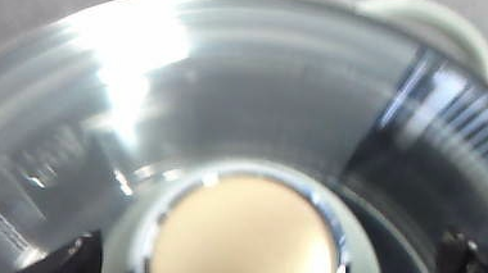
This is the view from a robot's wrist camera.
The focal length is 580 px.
### Where does the lid at (78,128) sit, left or right, with respect to the gripper?
[a] right
[b] left
b

### Tell me the along-axis distance from the gripper's tips to the lid at (78,128).
[a] 0.128 m
[b] 0.088 m
[c] 0.061 m
[d] 0.042 m
b

